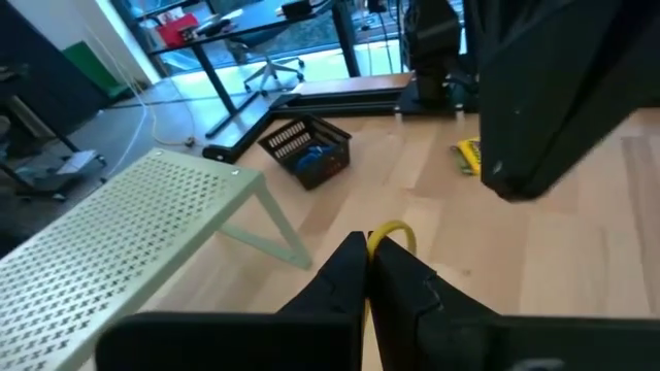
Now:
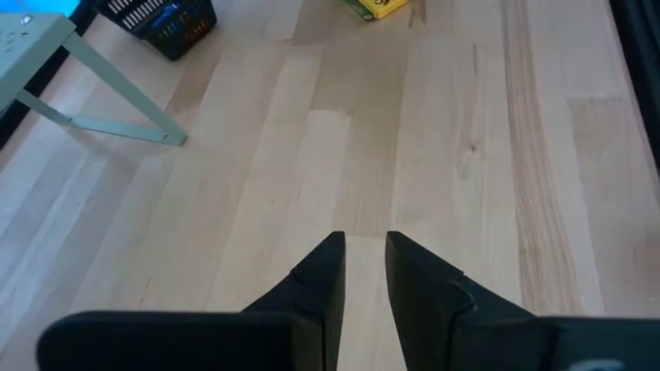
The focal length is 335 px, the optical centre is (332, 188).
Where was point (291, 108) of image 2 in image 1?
hidden
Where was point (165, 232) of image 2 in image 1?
hidden
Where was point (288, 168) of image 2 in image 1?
hidden
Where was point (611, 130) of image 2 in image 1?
out of view
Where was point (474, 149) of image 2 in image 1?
hidden
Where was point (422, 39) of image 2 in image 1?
[542, 209]
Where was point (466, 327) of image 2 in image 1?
on the gripper
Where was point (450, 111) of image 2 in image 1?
[575, 290]
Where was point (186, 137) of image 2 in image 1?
[310, 262]
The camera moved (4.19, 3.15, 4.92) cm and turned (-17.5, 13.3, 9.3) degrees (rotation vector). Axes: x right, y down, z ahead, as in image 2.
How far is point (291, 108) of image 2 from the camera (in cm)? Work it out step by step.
Match in image 1: hidden, so can't triangulate
Depth by eye ≈ 35.4 cm
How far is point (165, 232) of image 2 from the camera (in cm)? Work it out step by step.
Match in image 1: hidden, so can't triangulate
Depth by eye ≈ 31.9 cm
